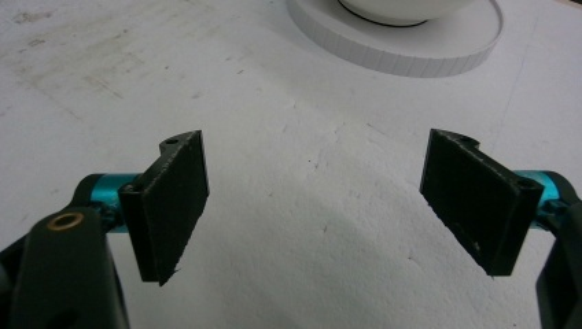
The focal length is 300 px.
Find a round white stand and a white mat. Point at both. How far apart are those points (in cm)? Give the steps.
Round white stand: pixel (412, 58), depth ≈ 18.7 cm
White mat: pixel (288, 273), depth ≈ 11.6 cm
Gap across the image ≈ 13.4 cm
Depth gap = 18.7 − 11.6 = 7.1 cm
Distance = √(gap across the image² + depth gap²) = √(13.4² + 7.1²) = 15.2 cm
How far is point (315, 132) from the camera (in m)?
0.160
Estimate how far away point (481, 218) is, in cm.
8.1
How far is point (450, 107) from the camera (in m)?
0.181
